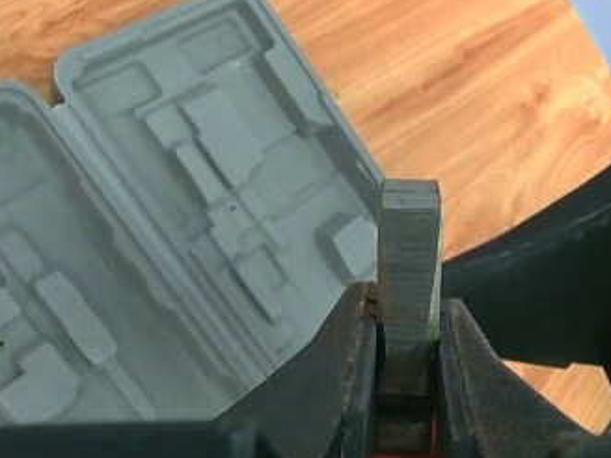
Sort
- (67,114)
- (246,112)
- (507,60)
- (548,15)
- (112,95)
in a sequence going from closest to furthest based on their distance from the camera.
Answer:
(67,114)
(112,95)
(246,112)
(507,60)
(548,15)

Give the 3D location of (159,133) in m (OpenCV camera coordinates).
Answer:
(-0.066, -0.044, 0.348)

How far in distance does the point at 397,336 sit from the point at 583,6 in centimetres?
60.0

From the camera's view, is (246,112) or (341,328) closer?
(341,328)

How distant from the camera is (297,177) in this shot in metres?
0.384

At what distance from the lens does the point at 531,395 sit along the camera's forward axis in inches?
3.52

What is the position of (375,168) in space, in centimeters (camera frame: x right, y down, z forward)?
(3.8, -3.3, 39.0)

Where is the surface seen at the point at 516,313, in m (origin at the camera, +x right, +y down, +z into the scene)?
(0.054, 0.022, 0.181)

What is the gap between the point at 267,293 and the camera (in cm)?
34.9

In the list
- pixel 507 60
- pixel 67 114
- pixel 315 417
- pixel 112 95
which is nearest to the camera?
pixel 315 417

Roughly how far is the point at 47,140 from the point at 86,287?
63mm

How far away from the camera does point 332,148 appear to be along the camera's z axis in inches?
15.57

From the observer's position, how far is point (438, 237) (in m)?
0.110

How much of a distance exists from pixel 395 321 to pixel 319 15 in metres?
0.348

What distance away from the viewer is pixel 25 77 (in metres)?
0.338

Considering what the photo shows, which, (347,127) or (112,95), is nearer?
(112,95)

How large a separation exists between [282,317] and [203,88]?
0.387ft

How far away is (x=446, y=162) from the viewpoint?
1.490 ft

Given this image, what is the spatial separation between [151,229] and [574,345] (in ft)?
0.633

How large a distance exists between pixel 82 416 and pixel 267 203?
0.421ft

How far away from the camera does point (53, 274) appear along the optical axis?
305 millimetres

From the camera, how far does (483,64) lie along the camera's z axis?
19.59 inches
